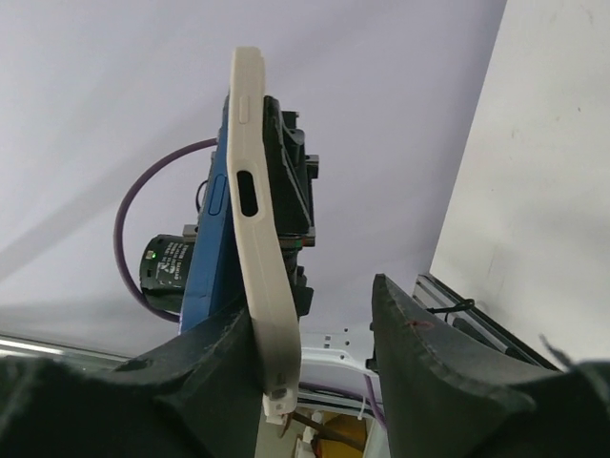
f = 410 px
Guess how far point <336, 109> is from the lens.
Close to 742 mm.
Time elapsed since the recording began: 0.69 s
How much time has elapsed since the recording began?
0.69 seconds
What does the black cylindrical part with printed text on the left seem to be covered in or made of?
Metal or hard plastic
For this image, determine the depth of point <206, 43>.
723 mm or so.
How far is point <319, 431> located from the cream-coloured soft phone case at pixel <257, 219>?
approx 3153 mm
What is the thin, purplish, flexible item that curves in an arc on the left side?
Cable
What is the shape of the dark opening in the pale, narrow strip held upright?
It is an elongated slot with rounded ends.
